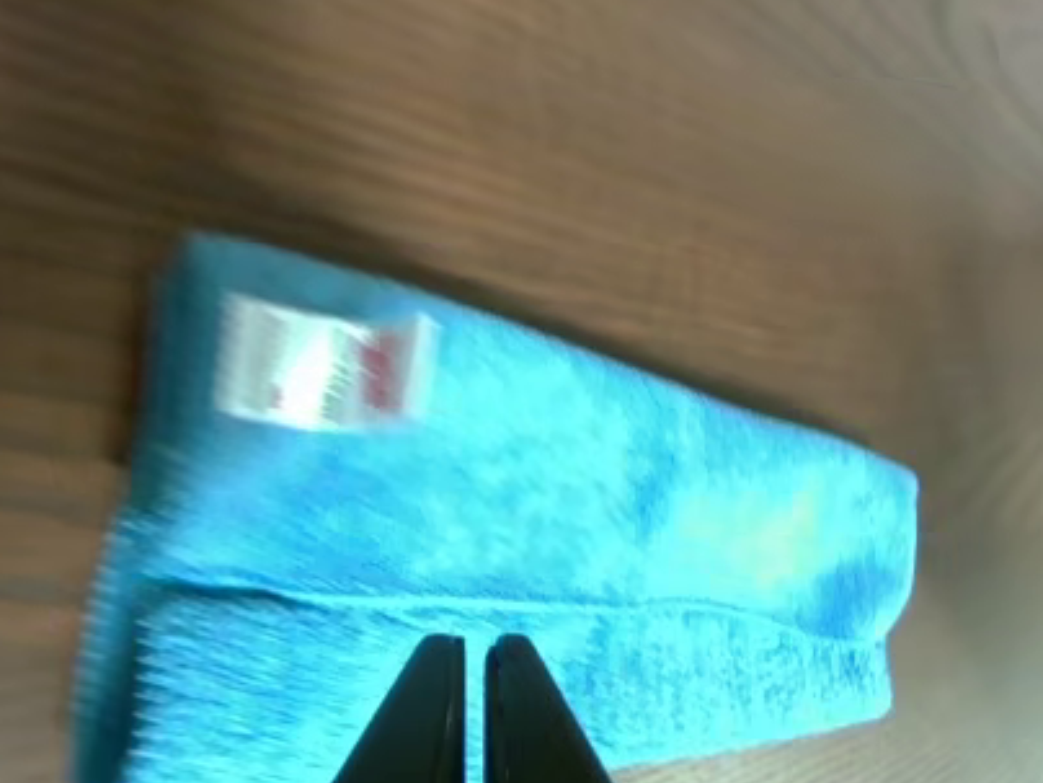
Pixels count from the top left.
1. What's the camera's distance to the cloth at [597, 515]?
about 0.22 m
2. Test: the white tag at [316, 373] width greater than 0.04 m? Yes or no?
no
